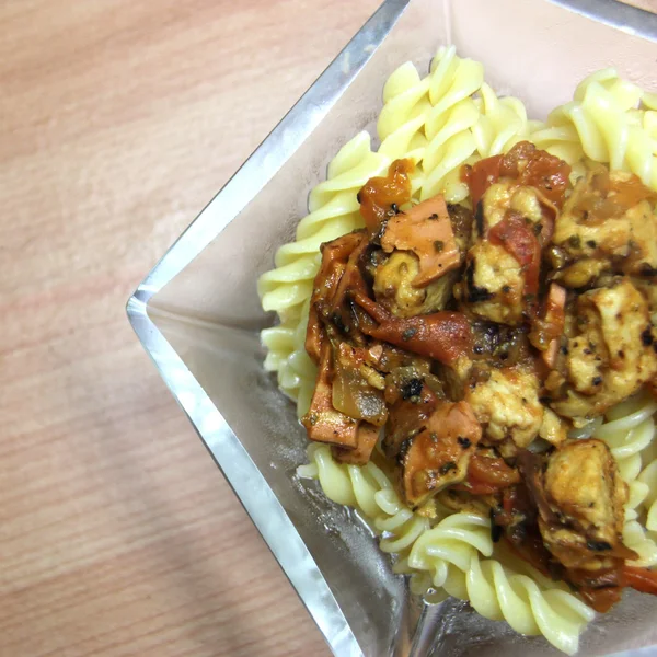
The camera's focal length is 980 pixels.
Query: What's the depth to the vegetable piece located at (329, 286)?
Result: 19.3 cm
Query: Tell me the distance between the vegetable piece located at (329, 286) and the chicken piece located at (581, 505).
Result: 6.3 cm
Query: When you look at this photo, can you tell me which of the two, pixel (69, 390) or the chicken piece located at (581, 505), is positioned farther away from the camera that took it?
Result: Pixel (69, 390)
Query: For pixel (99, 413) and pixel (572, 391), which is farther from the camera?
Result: Pixel (99, 413)
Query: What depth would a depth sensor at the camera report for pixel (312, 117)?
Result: 19.7 cm
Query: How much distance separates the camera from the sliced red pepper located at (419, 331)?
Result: 18.6 cm
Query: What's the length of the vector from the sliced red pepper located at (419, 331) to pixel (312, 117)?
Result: 4.9 cm
